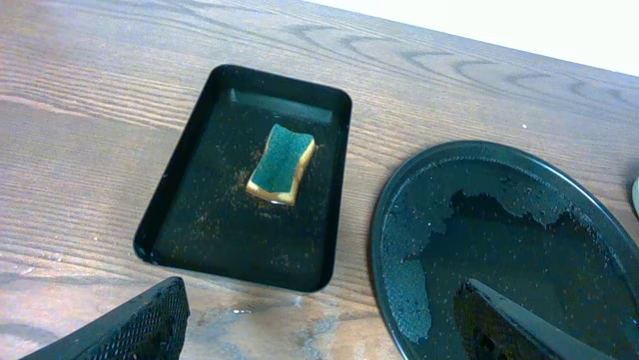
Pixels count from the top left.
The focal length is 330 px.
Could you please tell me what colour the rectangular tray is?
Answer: The rectangular tray is black.
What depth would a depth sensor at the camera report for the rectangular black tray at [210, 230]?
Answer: From the viewpoint of this photo, the rectangular black tray at [210, 230] is 34.2 centimeters away.
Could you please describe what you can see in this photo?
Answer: A rectangular black tray sits on a wooden surface, with a small green and yellowish sponge-like block inside it. To the right is a round black tray or pan with a wet-looking patch on it, and two dark gripper fingers reach in from the bottom edge.
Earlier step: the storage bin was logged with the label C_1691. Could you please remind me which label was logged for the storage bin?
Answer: The storage bin was logged with the label C_1691.
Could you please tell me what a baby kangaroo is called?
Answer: A baby kangaroo is called a joey.
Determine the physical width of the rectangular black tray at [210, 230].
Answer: The rectangular black tray at [210, 230] is approximately 19.3 centimeters in width.
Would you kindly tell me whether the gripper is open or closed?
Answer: The gripper is open.
